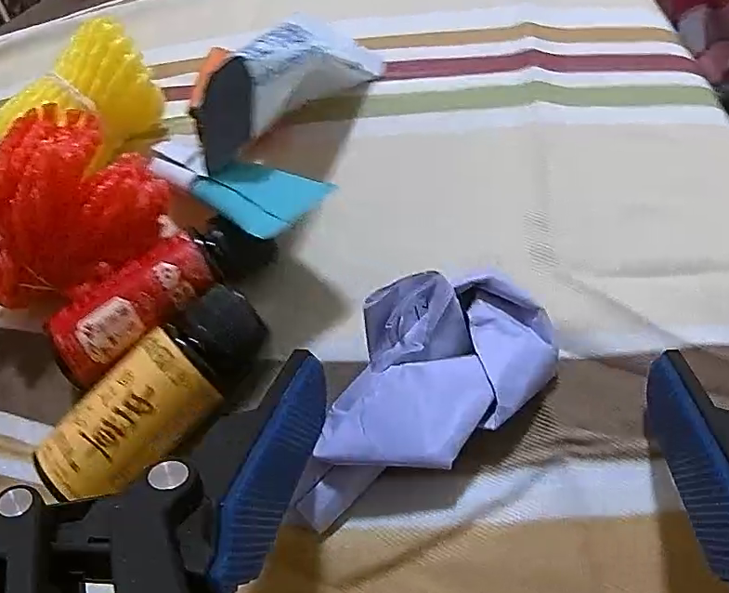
does point (543, 165) sit closer to the lens than point (686, 570) does Nope.
i need the depth for point (338, 457)
(Unit: cm) Digits only. 11.5
Estimate the camera's range to point (721, 480). (Unit: cm) Digits only. 7.0
how much farther is point (402, 205) compared to point (462, 575)
(Unit: cm) Digits only. 5.8
